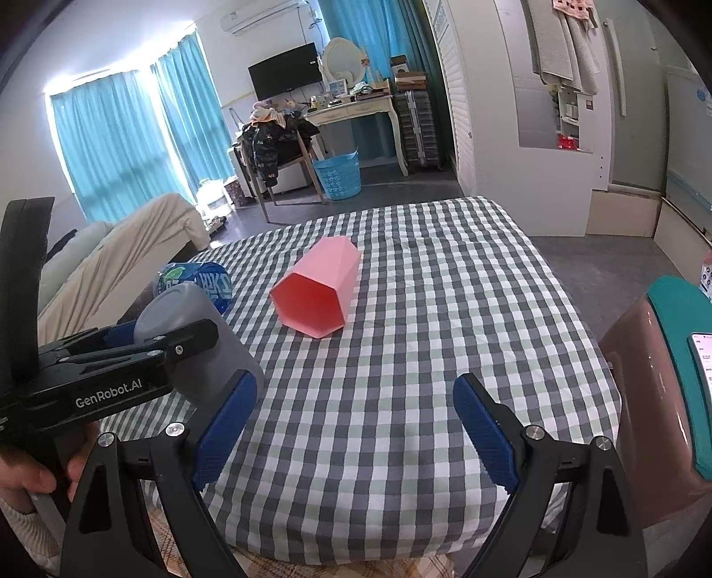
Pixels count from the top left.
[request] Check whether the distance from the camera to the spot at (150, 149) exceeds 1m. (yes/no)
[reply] Yes.
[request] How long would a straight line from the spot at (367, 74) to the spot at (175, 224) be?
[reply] distance from the spot at (367, 74) to the spot at (175, 224) is roughly 1.99m
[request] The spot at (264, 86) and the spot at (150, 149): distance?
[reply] Straight-line distance, the spot at (264, 86) to the spot at (150, 149): 1.69m.
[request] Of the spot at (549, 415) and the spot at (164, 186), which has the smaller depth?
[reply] Measured from the camera, the closer of the spot at (549, 415) and the spot at (164, 186) is the spot at (549, 415).
